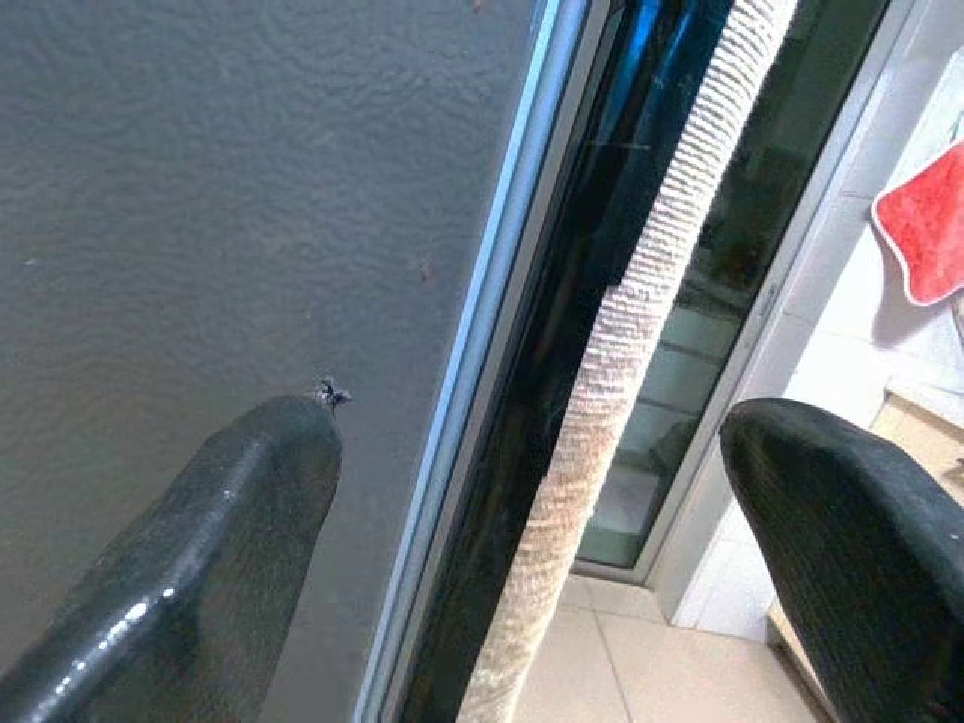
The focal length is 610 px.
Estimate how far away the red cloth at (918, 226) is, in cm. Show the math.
Physical size ~ 21.3 cm
Edge pixels: (918, 173), (918, 303)
Size in pixels = 303 - 173 = 130 px
Distance = focal length * physical size / size in pixels = 610 * 21.3 / 130 = 99.9 cm
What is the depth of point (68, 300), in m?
0.11
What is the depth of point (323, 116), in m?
0.10
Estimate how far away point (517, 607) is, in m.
0.15
